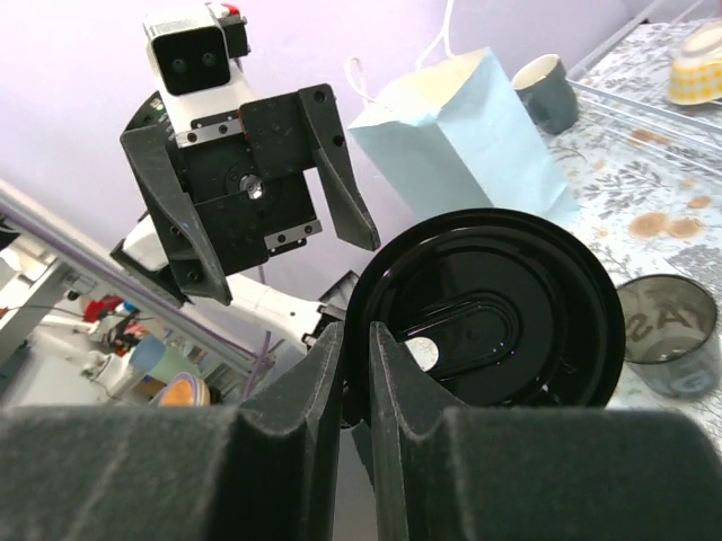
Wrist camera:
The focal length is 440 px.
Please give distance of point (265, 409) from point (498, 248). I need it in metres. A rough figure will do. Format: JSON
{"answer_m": 0.09}
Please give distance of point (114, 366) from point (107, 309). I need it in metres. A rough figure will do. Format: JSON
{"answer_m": 0.20}
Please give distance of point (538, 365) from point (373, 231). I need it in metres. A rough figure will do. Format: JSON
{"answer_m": 0.12}
